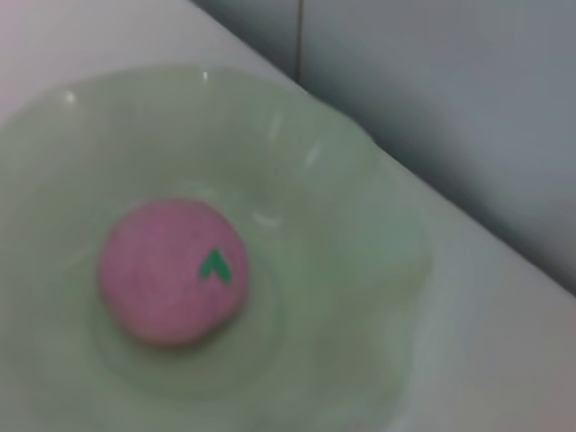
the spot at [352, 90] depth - 47 cm
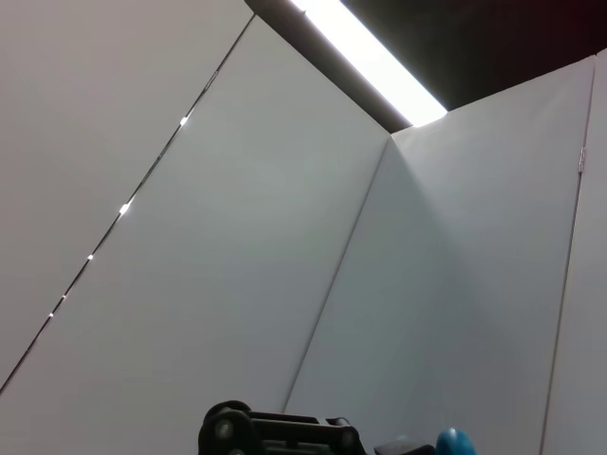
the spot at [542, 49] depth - 288 cm
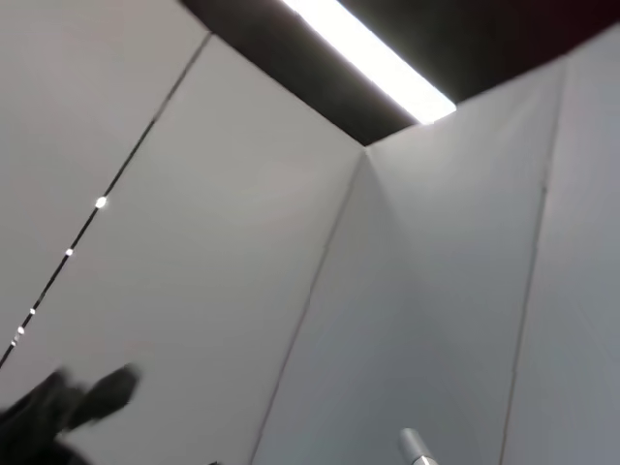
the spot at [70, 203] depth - 81 cm
